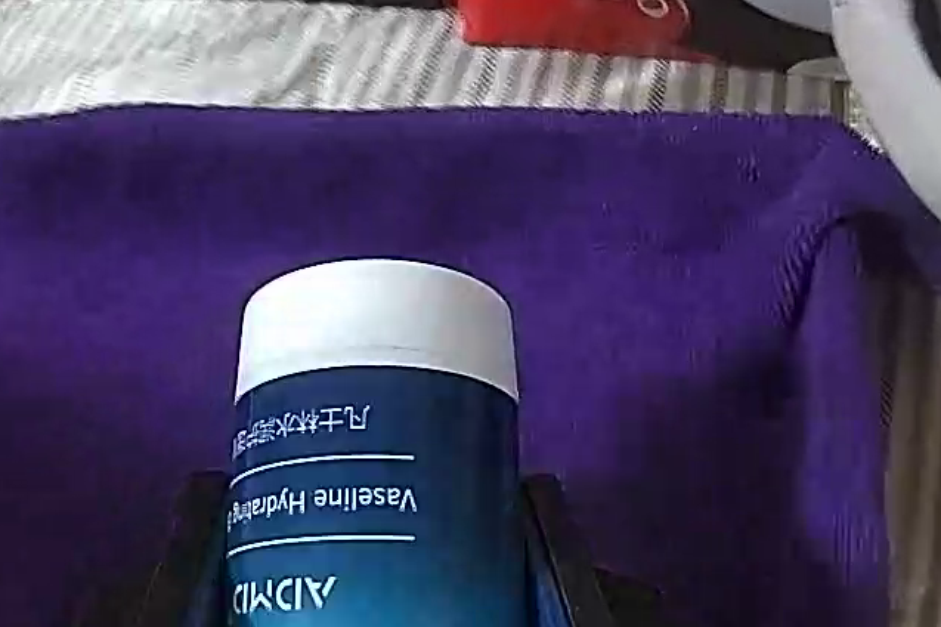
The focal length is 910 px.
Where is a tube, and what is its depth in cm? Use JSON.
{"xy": [374, 593], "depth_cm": 8.7}
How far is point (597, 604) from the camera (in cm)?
8.4
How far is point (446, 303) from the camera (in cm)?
10.4
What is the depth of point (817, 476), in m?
0.134
